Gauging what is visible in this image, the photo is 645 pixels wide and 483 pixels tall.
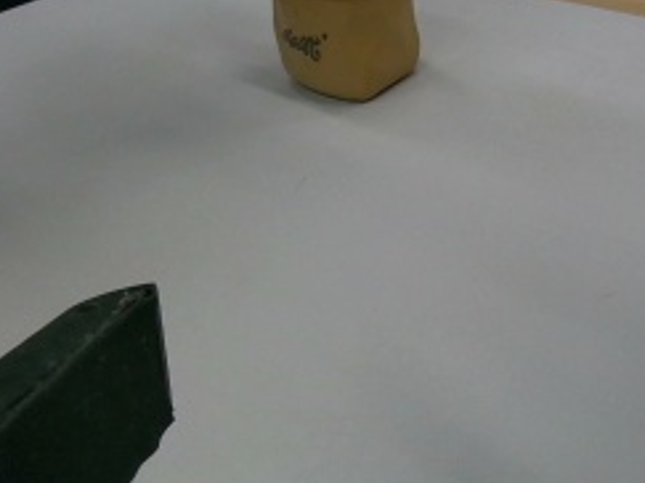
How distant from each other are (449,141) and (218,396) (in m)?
0.164

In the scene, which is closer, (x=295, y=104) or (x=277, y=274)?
(x=277, y=274)

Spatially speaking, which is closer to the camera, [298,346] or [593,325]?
[593,325]

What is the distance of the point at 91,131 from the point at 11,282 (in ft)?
0.416

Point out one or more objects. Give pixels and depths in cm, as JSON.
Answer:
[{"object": "tan holder", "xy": [346, 19], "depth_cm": 29.8}]

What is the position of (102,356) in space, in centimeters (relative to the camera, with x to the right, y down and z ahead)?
(-2.8, 1.5, 7.6)

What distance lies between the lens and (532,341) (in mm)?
185

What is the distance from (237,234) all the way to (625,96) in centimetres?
20.7

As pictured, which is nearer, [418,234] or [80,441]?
[80,441]

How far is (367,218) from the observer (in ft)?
0.821

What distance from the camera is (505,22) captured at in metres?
0.375

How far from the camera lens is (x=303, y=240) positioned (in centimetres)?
24.8

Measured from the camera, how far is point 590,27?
34.7 cm

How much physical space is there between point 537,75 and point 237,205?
0.181 meters

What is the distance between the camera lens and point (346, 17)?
298 millimetres

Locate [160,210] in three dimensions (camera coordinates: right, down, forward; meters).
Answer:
(-0.075, -0.014, 0.285)

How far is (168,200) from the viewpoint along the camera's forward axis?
0.952ft

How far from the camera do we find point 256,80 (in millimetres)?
374
